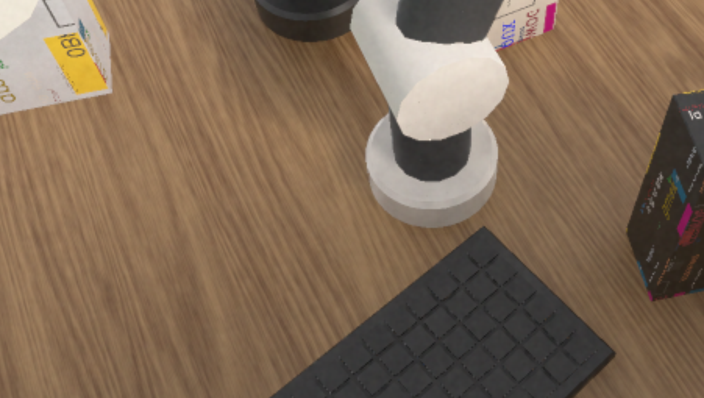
Seen from the camera, pixel x=120, y=305 lies at a depth of six hundred thirty-four millimetres.
Seen from the camera, pixel x=258, y=10 lies at a depth of seven hundred forty-five millimetres.
Seen from the camera, pixel x=657, y=267 lies at a depth of five hundred sixty millimetres.
Seen from the camera, pixel x=558, y=376 lies at a depth of five hundred fifty-four millimetres.
Seen from the camera, pixel x=89, y=30 lies at a depth of seven hundred one millimetres.
Seen from the camera, pixel x=526, y=376 lies at a depth of five hundred fifty-nine millimetres.
